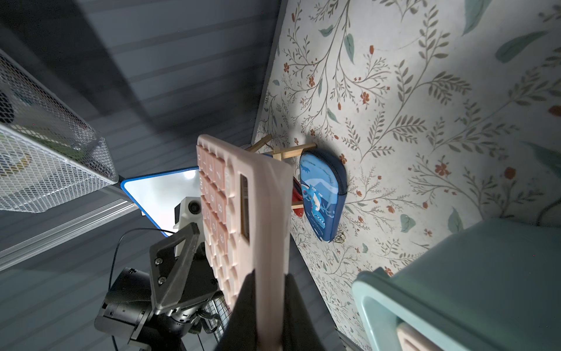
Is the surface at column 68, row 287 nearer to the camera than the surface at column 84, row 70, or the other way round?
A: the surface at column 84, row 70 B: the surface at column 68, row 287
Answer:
A
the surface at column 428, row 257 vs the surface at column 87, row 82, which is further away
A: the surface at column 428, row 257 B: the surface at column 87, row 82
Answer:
B
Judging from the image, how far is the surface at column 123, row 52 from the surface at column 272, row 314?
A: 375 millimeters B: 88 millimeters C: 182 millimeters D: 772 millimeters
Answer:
A
